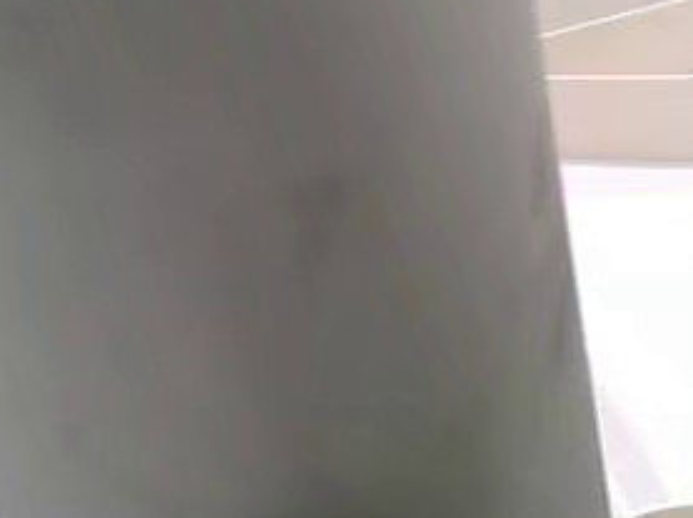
- camera range to the spot at pixel <255, 257> (centimeters): 5.3
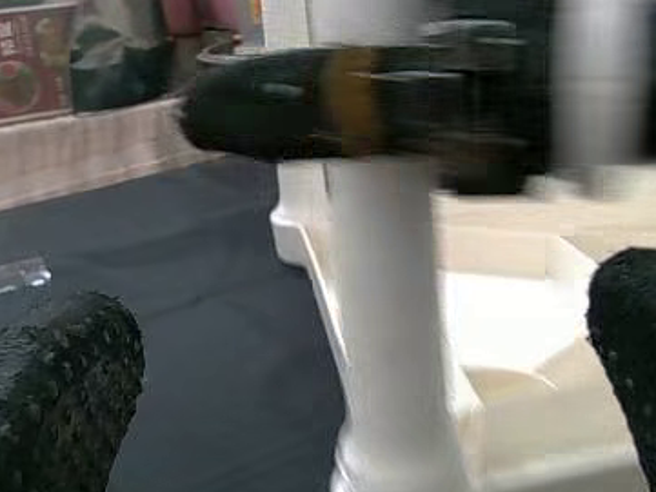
- camera range to the spot at pixel <84, 427> (centimeters): 8.1
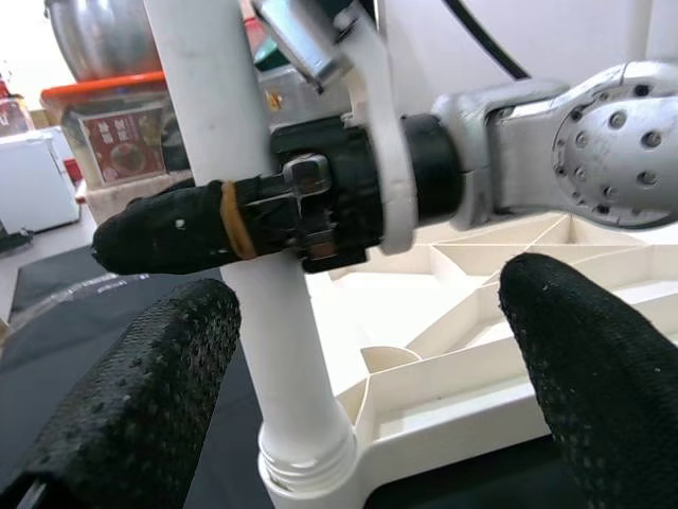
- camera range to the spot at pixel <281, 300> (centimeters): 18.5
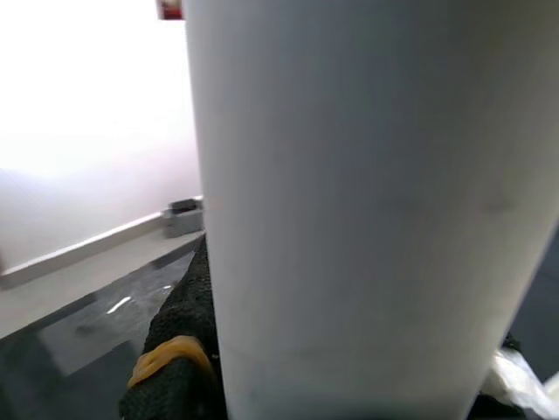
- camera range to the spot at pixel <300, 359> (centimeters): 6.2
